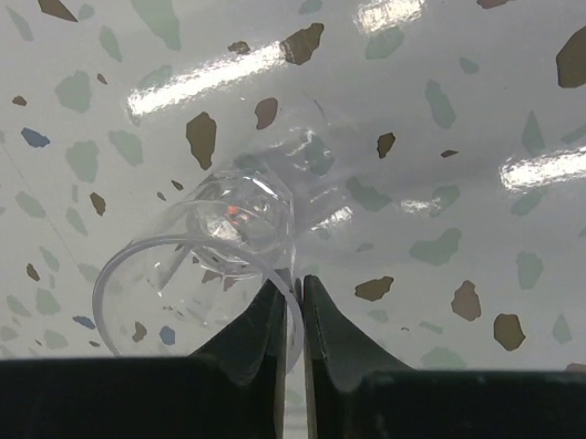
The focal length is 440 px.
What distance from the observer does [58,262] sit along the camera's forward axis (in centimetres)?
25.2

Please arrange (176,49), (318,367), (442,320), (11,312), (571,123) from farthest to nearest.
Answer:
(11,312) → (442,320) → (176,49) → (571,123) → (318,367)

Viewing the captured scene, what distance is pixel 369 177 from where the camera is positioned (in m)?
0.17

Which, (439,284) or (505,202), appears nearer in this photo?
(505,202)

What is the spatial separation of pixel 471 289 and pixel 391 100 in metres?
0.09

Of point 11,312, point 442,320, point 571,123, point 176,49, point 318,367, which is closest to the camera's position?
point 318,367

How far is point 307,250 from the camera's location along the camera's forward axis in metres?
0.20

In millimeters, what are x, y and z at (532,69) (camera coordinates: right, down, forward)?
(78, -49, 141)

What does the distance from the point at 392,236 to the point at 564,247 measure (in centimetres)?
6.5

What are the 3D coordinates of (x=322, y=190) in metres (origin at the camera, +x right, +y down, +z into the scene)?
(0.012, -0.012, 0.182)

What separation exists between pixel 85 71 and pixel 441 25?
5.73 inches

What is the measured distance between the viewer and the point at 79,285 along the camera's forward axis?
25.6 centimetres

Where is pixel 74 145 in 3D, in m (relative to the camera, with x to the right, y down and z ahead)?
(-0.104, -0.035, 0.209)

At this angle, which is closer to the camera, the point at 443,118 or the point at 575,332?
the point at 443,118

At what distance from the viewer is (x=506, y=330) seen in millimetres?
186

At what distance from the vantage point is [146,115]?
0.625 feet

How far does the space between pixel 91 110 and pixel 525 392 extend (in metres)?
0.21

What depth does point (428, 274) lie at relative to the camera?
18.5cm

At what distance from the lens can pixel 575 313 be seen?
0.17m

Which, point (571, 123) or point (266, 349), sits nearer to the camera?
point (266, 349)

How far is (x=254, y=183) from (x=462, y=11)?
100 mm

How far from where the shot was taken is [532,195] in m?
0.16

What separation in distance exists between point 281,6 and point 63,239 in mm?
173
